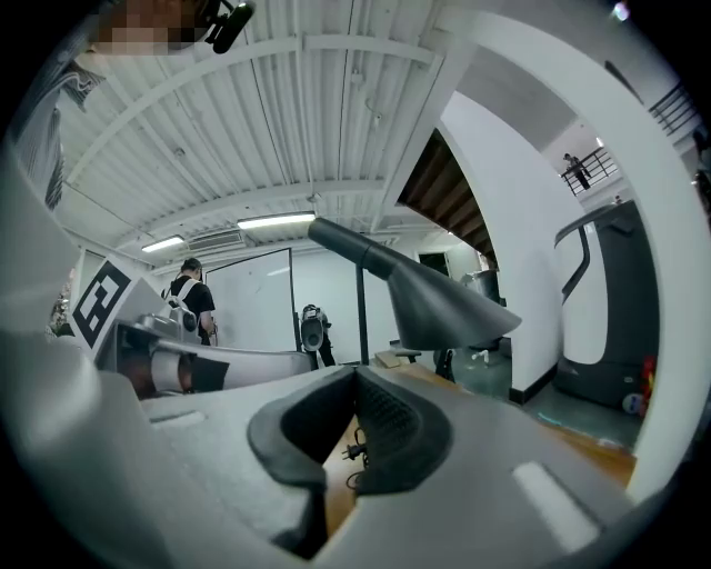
<question>Which one is deeper in the image, the spot at pixel (358, 186) or the spot at pixel (278, 152)?</question>
<answer>The spot at pixel (358, 186) is farther.</answer>
<question>I wonder if the spot at pixel (229, 251) is further away from the camera than the spot at pixel (359, 160).</question>
<answer>Yes</answer>
<question>Could you work out the distance between the spot at pixel (408, 207) and the spot at pixel (229, 251), in meters?</question>
<answer>About 3.55 m, straight-line.</answer>
<question>Tell me the distance between the spot at pixel (233, 296) and the spot at pixel (278, 152). Report lengths in meters.</question>
<answer>1.68 m</answer>
